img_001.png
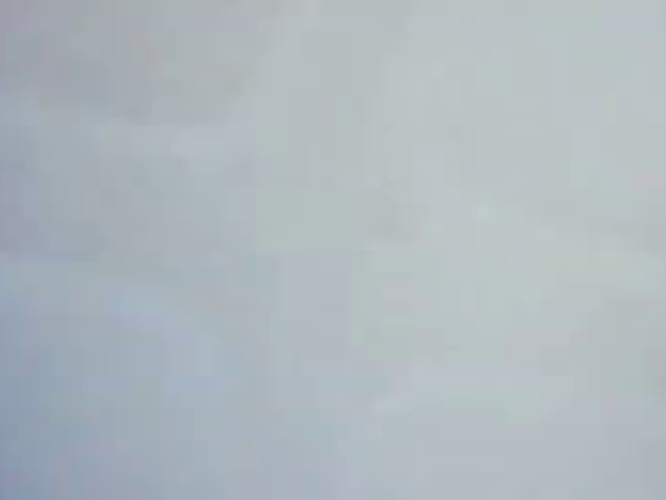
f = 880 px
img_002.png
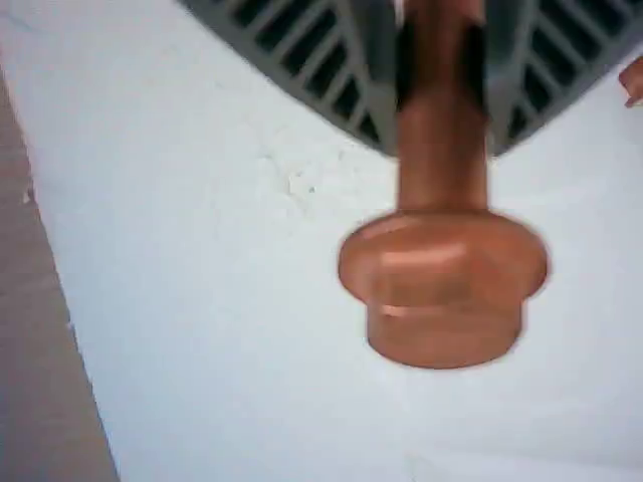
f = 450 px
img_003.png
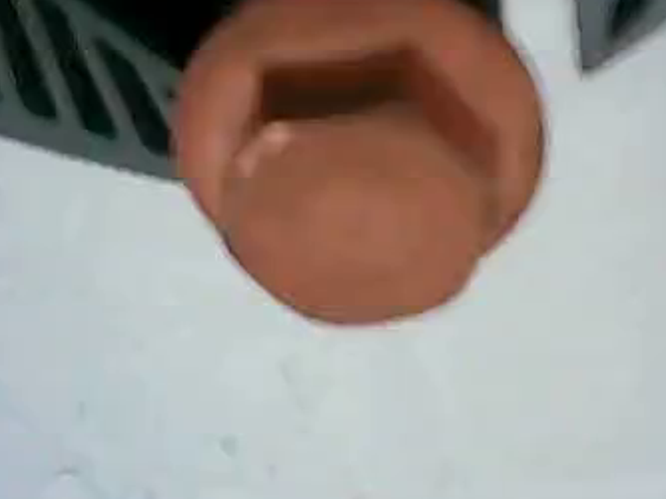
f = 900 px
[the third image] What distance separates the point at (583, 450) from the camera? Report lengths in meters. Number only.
0.272
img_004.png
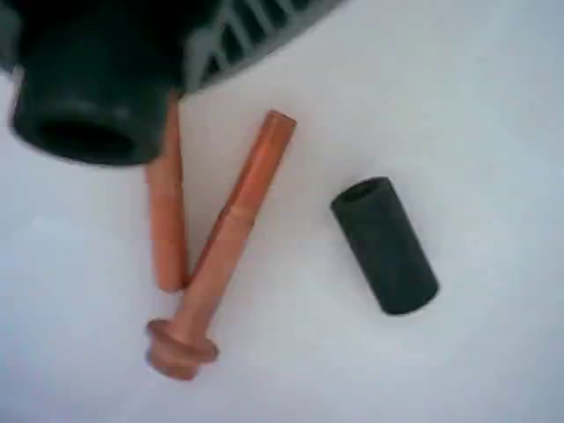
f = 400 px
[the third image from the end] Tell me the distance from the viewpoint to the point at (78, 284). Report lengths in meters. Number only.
0.263
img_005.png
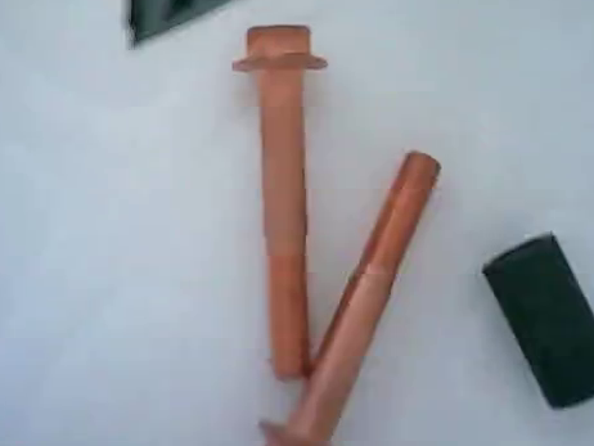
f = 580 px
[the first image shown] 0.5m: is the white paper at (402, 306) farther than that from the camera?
No.
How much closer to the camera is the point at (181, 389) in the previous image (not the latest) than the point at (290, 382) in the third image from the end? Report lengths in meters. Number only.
0.044
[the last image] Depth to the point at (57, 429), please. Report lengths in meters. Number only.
0.285
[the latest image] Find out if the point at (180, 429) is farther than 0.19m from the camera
Yes.
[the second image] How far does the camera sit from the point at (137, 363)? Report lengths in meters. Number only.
0.262
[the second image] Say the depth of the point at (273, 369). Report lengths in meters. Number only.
0.287
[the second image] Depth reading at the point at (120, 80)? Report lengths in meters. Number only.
0.274
